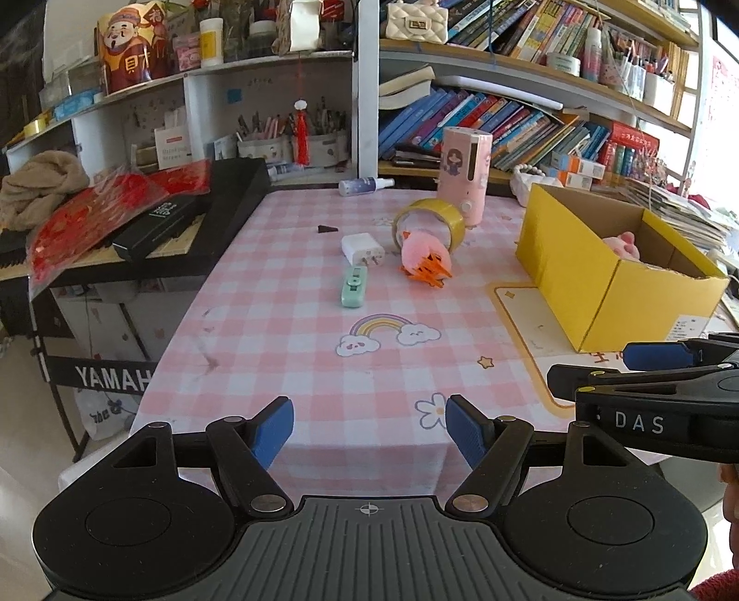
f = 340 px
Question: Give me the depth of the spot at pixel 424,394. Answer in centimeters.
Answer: 29.1

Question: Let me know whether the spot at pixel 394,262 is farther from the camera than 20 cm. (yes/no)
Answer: yes

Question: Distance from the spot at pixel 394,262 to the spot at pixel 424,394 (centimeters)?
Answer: 22.3

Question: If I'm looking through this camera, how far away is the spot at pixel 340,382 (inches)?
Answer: 11.8

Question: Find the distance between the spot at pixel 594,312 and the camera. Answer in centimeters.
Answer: 29.5

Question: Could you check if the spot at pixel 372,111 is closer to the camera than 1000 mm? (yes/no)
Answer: yes

